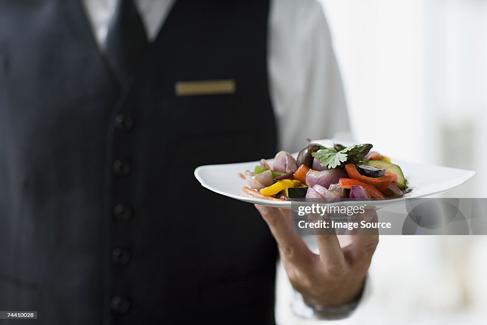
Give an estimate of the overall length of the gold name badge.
3.1 inches.
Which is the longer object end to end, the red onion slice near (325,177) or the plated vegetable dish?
The plated vegetable dish.
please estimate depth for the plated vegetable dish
26.2 inches.
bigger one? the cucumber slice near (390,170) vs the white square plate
The white square plate.
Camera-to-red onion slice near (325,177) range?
26.2 inches.
